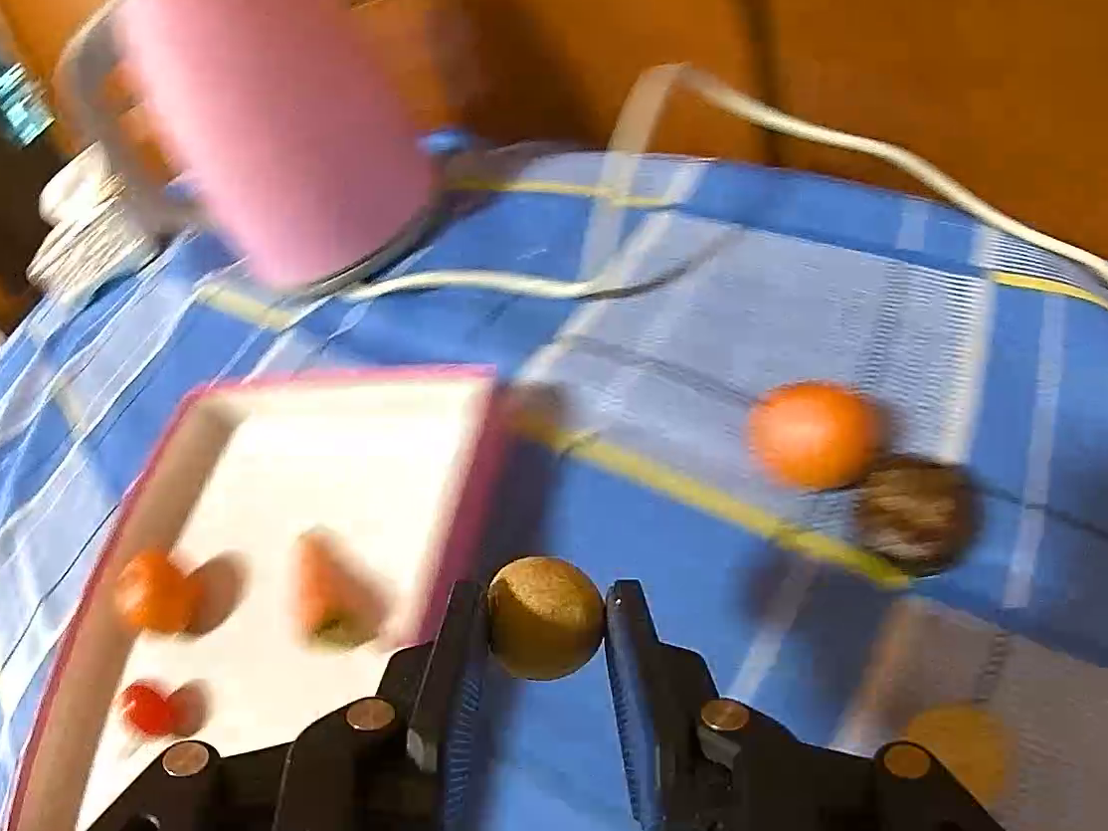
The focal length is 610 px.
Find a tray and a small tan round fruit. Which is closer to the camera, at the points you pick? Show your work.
Tray: at (479, 476), depth ≈ 22.1 cm
Small tan round fruit: at (544, 632), depth ≈ 11.1 cm
Compare the depths: 11.1 < 22.1
Answer: small tan round fruit
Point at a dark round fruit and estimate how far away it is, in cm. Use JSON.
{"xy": [916, 514], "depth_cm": 16.3}
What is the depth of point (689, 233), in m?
0.299
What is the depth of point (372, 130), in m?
0.314
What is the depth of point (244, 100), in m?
0.266
